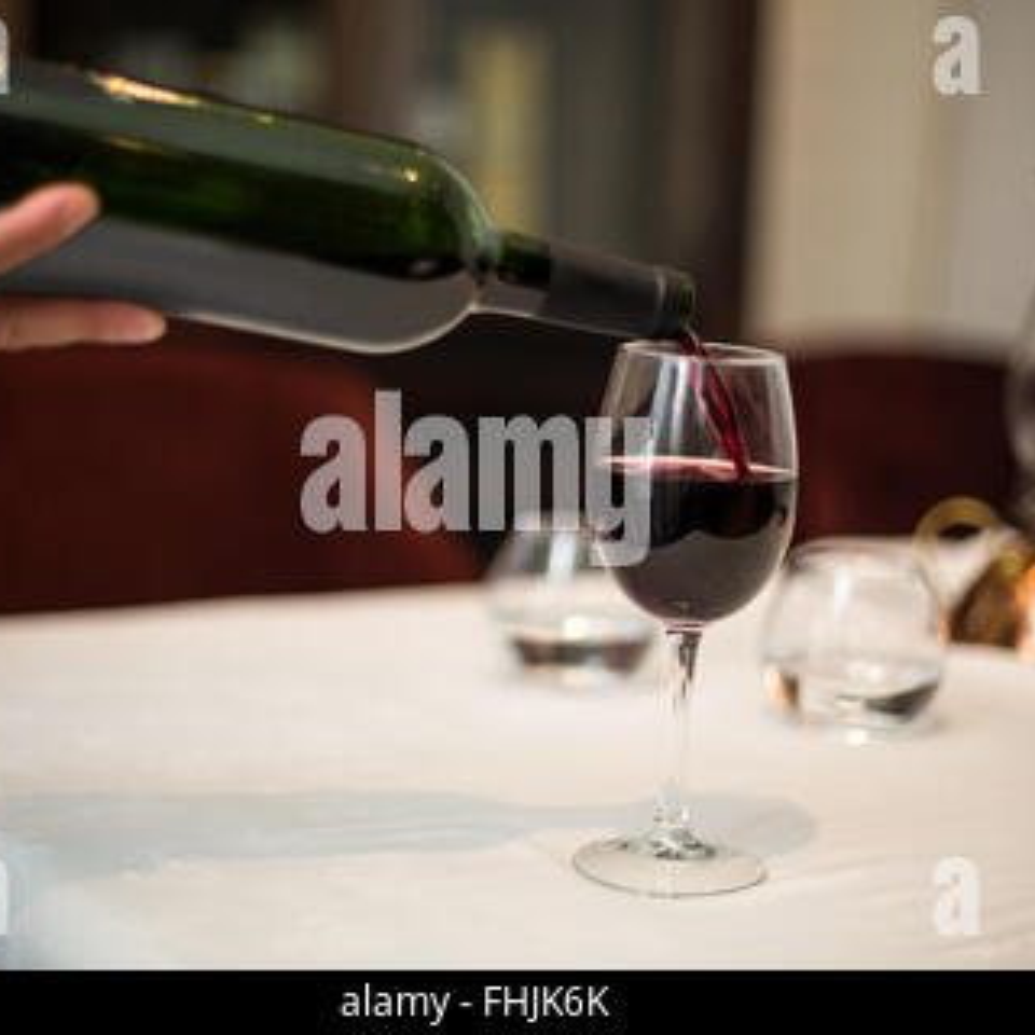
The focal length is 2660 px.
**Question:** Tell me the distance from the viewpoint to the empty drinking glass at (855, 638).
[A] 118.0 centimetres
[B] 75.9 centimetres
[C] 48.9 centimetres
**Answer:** A

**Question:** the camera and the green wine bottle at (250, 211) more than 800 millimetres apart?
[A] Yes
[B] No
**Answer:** A

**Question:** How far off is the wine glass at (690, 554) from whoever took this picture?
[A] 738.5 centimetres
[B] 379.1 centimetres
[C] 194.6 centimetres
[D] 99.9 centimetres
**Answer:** D

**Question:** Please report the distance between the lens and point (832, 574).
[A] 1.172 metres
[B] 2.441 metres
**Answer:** A

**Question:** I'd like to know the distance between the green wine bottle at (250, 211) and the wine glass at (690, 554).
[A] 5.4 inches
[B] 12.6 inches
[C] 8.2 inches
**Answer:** C

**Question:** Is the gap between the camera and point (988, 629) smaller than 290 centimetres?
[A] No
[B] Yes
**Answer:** B

